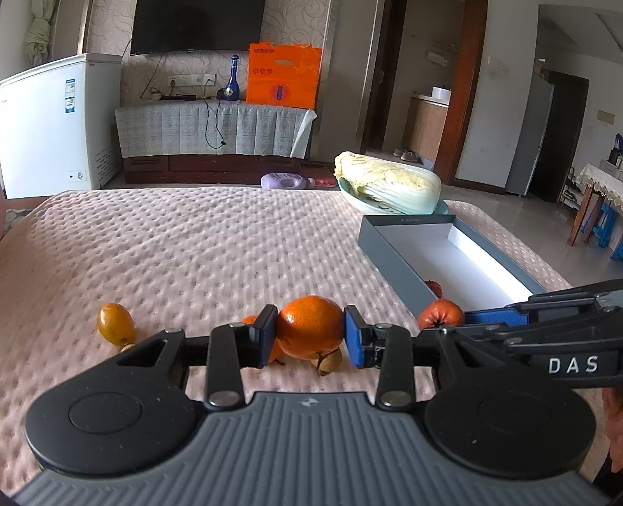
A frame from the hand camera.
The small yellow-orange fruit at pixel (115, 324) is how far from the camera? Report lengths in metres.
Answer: 0.184m
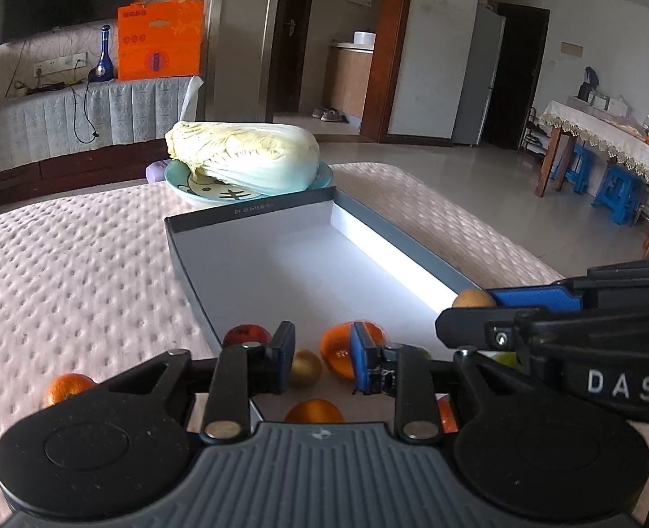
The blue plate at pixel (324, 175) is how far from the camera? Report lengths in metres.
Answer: 0.395m
